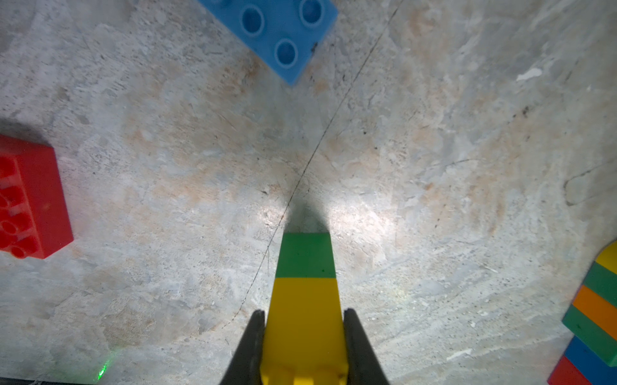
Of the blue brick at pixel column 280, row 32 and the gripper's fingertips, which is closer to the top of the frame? the blue brick at pixel column 280, row 32
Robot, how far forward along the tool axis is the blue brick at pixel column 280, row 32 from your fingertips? approximately 4.4 centimetres
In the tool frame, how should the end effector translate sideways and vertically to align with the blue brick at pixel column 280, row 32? left: 1.0 centimetres, then up: 10.4 centimetres
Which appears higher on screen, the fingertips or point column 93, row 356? the fingertips
